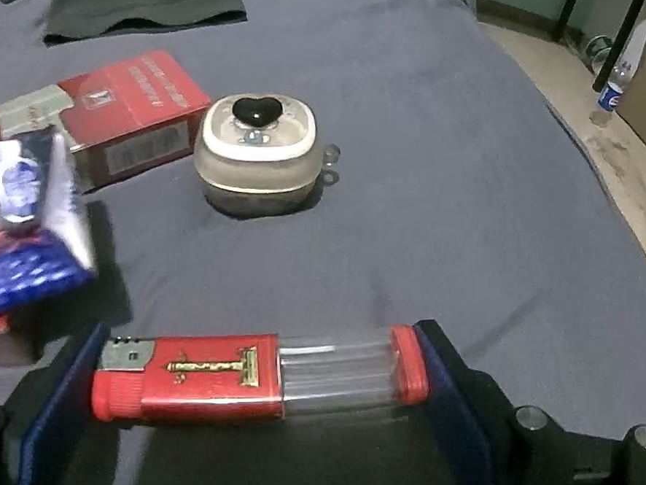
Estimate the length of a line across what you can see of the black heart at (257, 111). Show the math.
Actual size ≈ 1.8 cm
Edges: (232, 113), (281, 111)
Size in pixels = √((281 - 232)² + (113 - 111)²) = 49 px
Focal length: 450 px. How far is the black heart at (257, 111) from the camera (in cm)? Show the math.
Depth = focal length · actual size / size in pixels = 450 · 1.8 / 49 = 16.5 cm
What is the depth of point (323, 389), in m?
0.099
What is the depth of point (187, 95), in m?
0.184
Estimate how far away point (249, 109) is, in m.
0.161
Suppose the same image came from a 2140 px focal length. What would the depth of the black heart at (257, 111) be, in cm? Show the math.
Depth = focal length · actual size / size in pixels = 2140 · 1.8 / 49 = 78.6 cm
